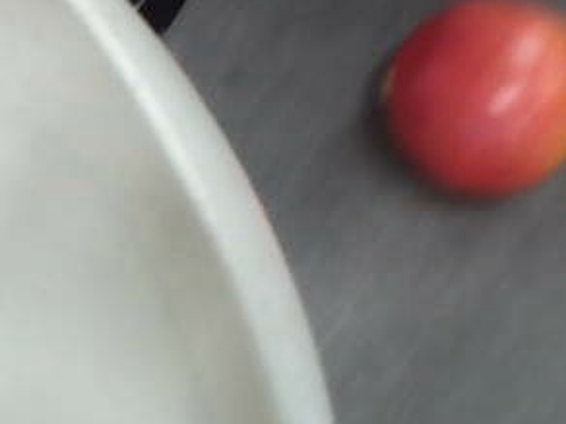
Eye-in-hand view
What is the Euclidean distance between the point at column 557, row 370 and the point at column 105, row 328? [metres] 0.264 m
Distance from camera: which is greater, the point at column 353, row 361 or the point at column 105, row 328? the point at column 353, row 361
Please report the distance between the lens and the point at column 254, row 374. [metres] 0.130 m
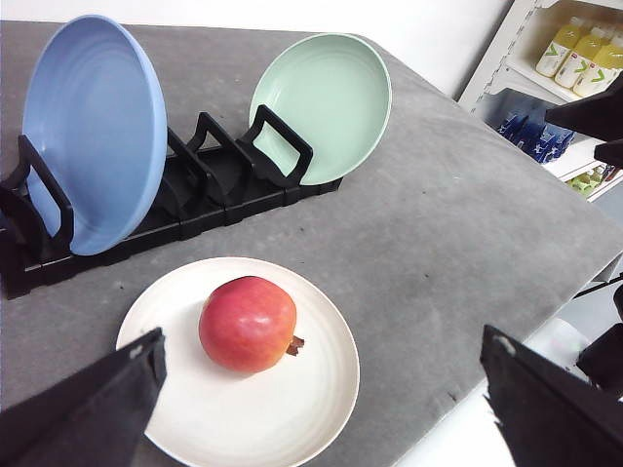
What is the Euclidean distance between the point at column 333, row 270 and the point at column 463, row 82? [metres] 1.528 m
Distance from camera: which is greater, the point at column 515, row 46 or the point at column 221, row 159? the point at column 515, row 46
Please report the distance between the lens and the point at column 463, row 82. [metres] 1.768 m
